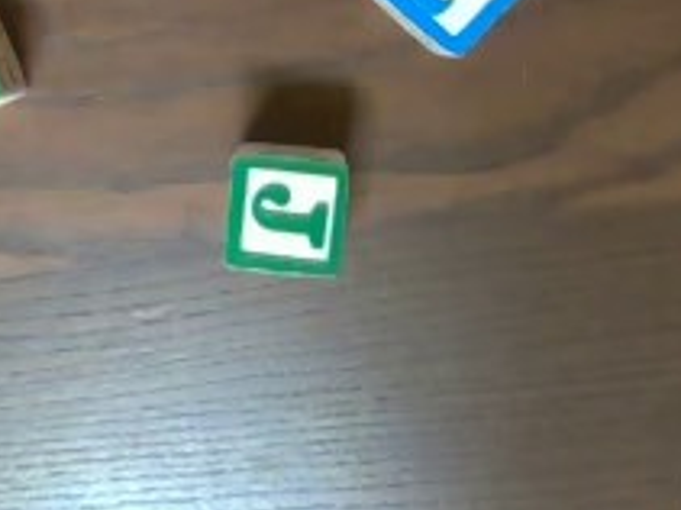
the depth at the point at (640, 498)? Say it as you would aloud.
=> Thirty-three centimetres.
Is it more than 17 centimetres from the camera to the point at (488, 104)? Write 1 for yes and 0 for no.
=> 1
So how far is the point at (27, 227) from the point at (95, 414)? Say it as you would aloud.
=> Six centimetres.
